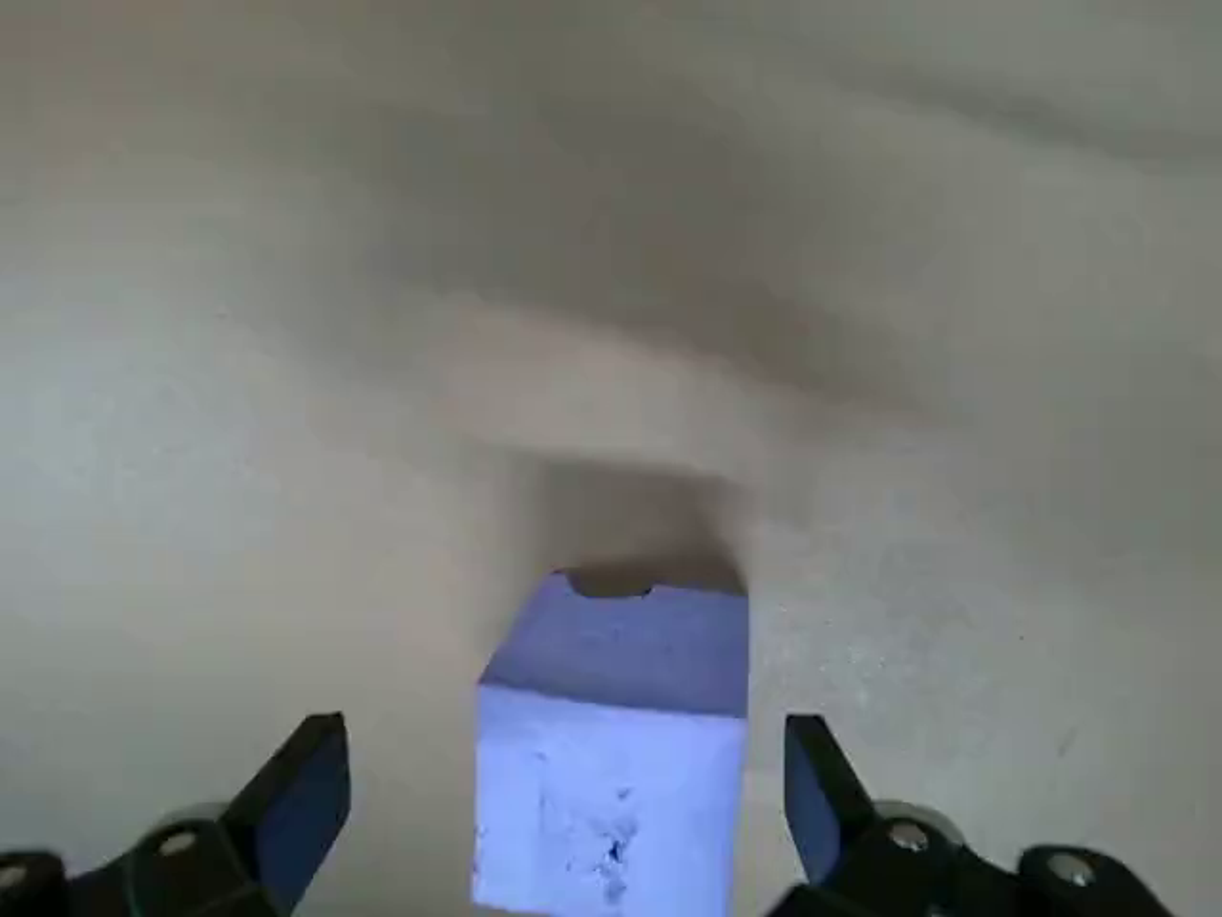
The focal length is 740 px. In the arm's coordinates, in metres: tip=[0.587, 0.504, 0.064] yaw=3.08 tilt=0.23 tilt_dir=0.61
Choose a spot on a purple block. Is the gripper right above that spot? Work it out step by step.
Purple block: at (613, 782)
Spot straight below the gripper: (573, 720)
Offset right in the picture ~ 0.010 m
Offset up in the picture ~ -0.005 m
Picture right, in the arm's axes = (cos(yaw), sin(yaw)) = (cos(3.08), sin(3.08)) = (-0.998, 0.062)
Picture up, in the arm's axes = (-sin(yaw), cos(yaw)) = (-0.062, -0.998)
Move = offset right * picture right + offset up * picture up = 0.010 * (-0.998, 0.062) + (-0.005) * (-0.062, -0.998) = (-0.010, 0.006) m
New position = tip + move = (0.587, 0.504) + (-0.010, 0.006) = (0.577, 0.510) m
Distance to move = sqrt((-0.010)**2 + 0.006**2) = 0.012 m
Lined up (within 0.02 m)? 0.012 < 0.02, so yes
